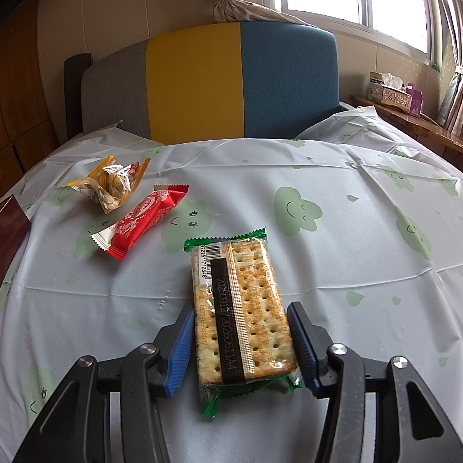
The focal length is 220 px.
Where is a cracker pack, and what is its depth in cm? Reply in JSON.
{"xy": [244, 341], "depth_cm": 9.6}
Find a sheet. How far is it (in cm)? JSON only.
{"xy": [400, 258], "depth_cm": 14.4}
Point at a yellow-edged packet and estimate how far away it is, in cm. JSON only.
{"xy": [111, 183], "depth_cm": 19.4}
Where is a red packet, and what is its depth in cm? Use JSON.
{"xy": [115, 240], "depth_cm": 15.5}
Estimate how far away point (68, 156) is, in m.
0.36
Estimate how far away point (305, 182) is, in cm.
21.9
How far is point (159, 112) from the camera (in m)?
0.69
